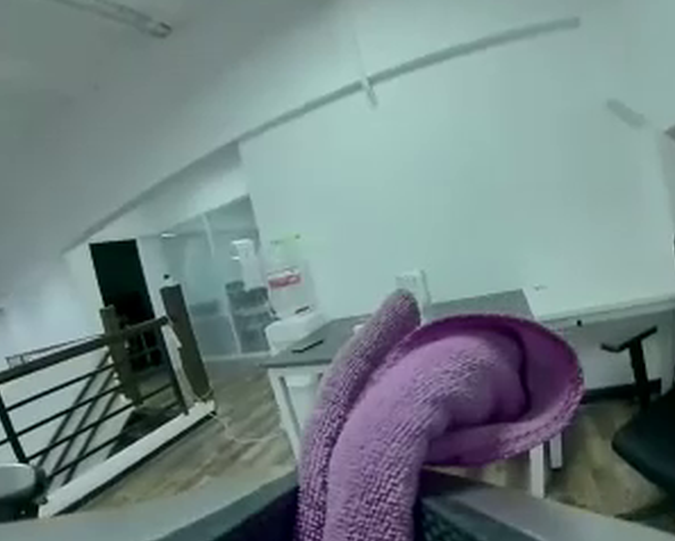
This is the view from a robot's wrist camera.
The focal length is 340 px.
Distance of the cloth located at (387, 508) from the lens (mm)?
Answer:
68 millimetres
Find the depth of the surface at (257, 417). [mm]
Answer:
2681 millimetres
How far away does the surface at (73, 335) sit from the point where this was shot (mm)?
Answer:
3926 millimetres
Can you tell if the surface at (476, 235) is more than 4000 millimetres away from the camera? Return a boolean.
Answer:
false
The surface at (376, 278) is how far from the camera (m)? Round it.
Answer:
2.05 metres
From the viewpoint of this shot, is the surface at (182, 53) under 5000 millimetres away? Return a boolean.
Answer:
true
